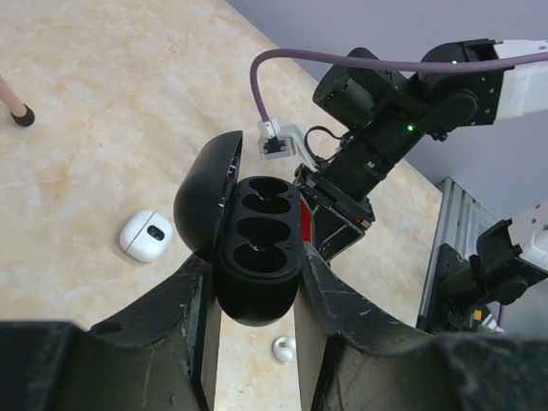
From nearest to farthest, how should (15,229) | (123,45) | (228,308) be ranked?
(228,308) < (15,229) < (123,45)

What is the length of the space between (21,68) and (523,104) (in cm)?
52.7

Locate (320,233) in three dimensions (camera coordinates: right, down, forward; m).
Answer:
(0.054, 0.033, 0.496)

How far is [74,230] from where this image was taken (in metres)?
0.392

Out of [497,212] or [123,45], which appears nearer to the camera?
[123,45]

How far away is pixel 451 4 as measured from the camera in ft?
2.325

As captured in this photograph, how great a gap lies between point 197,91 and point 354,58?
0.957 feet

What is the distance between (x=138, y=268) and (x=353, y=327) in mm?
365

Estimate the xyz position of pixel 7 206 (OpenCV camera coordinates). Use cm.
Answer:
(-24.6, 0.1, 36.8)

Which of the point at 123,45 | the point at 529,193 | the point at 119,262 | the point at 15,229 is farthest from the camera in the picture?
the point at 529,193

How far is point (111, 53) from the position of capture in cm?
54.8

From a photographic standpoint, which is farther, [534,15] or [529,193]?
[529,193]

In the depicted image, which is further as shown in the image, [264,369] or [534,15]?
[534,15]

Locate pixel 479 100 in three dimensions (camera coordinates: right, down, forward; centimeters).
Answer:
(18.5, -9.5, 37.9)

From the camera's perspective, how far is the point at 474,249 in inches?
30.64

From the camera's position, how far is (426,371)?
3.8cm

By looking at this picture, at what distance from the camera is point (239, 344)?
0.423 metres

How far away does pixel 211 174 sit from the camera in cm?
11.6

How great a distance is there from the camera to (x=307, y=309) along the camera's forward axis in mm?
96

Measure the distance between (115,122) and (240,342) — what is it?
0.295 meters

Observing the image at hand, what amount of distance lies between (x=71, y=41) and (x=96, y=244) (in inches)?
11.61

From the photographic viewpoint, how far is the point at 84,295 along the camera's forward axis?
0.365m

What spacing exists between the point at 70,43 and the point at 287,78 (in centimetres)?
37.8
